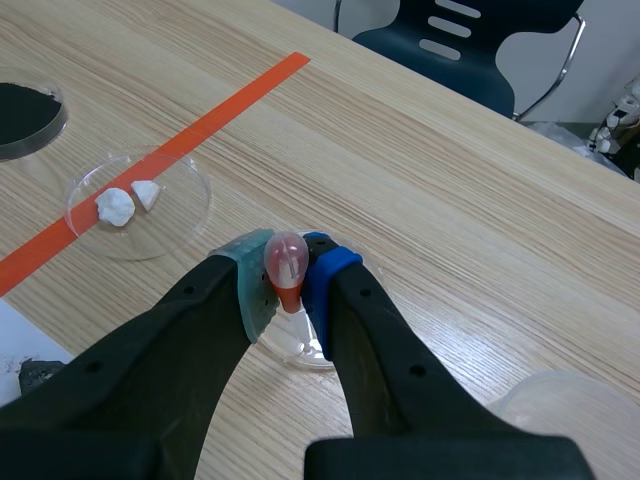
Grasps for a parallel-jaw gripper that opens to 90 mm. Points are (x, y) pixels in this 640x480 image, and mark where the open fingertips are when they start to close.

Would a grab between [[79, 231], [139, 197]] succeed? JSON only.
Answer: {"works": false, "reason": "blocked"}

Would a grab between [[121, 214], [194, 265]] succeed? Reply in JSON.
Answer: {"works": false, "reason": "finger_hits_object"}

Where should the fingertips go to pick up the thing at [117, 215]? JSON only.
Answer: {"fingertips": [[115, 183], [116, 244]]}

